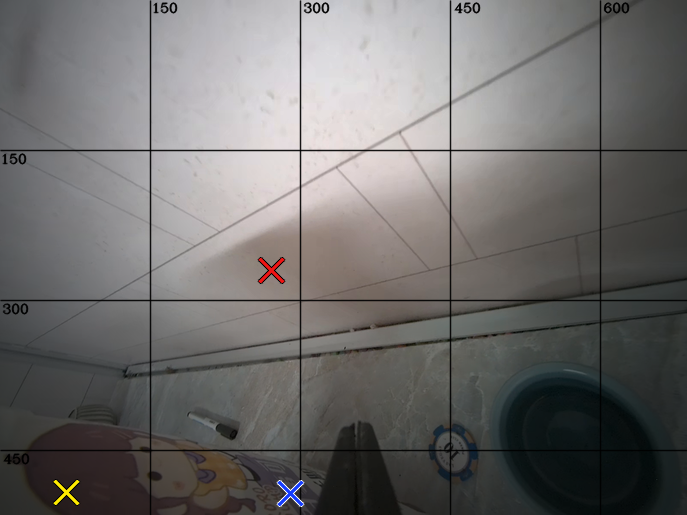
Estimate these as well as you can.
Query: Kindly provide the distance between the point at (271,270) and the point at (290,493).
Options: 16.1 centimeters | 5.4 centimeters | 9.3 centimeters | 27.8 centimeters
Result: 16.1 centimeters
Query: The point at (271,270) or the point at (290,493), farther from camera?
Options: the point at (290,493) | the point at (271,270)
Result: the point at (271,270)
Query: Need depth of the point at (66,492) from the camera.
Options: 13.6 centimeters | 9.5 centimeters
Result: 9.5 centimeters
